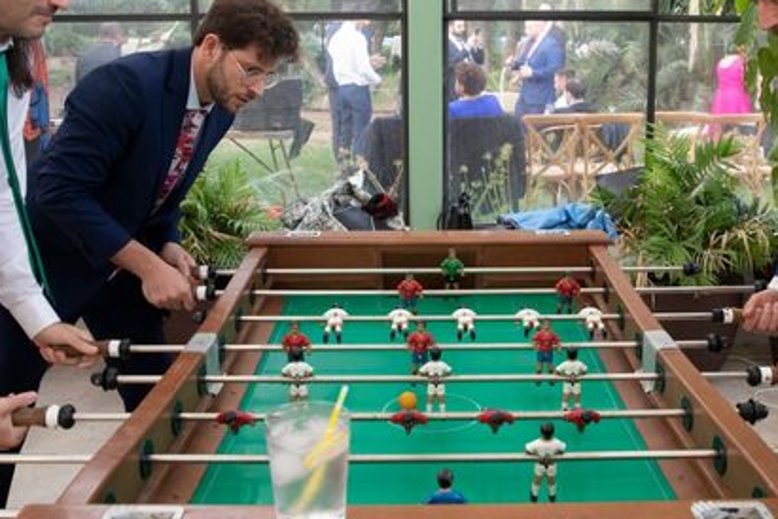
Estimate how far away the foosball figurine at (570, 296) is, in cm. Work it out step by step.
Opposite edges: (568, 275), (568, 313)
Physical span ≈ 9.4 cm
Apparent span = 313 − 275 = 38 px
Focal length ≈ 990 px
Distance = focal length × physical span / apparent span = 990 × 9.4 / 38 = 244.9 cm
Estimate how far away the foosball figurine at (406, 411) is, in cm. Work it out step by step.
Opposite edges: (402, 392), (419, 425)
Physical span ≈ 6.5 cm
Apparent span = √((419 − 402)² + (425 − 392)²) = 37 px
Distance = focal length × physical span / apparent span = 990 × 6.5 / 37 = 173.9 cm
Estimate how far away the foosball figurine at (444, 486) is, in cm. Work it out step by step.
Opposite edges: (426, 502), (466, 501)
Physical span ≈ 6.0 cm
Apparent span = √((466 − 426)² + (502 − 501)²) = 40 px
Distance = focal length × physical span / apparent span = 990 × 6.0 / 40 = 148.5 cm
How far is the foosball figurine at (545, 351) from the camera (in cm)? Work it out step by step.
Opposite edges: (543, 320), (550, 373)
Physical span ≈ 11.1 cm
Apparent span = √((550 − 543)² + (373 − 320)²) = 53 px
Distance = focal length × physical span / apparent span = 990 × 11.1 / 53 = 207.3 cm
